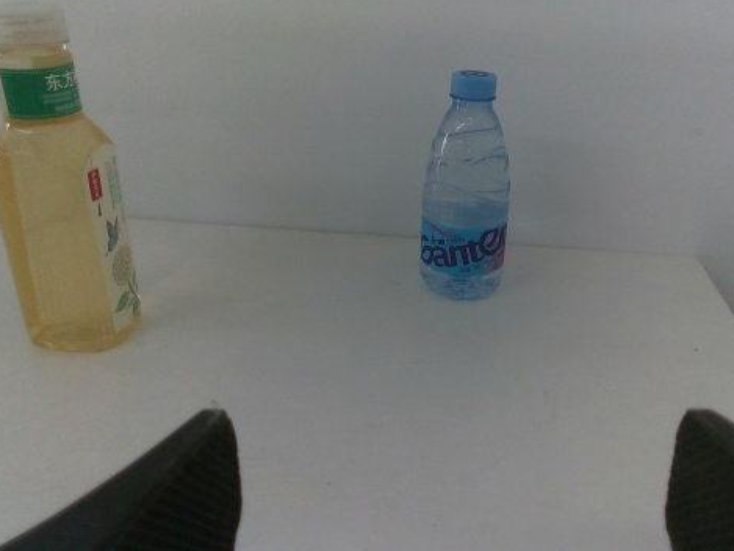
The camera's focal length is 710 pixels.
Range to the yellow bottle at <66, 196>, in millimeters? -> about 417mm
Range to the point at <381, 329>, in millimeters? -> about 500mm
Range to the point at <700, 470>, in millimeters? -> about 103mm
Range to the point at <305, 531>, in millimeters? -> about 336mm
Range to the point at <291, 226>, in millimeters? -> about 672mm
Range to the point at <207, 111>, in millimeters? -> about 630mm
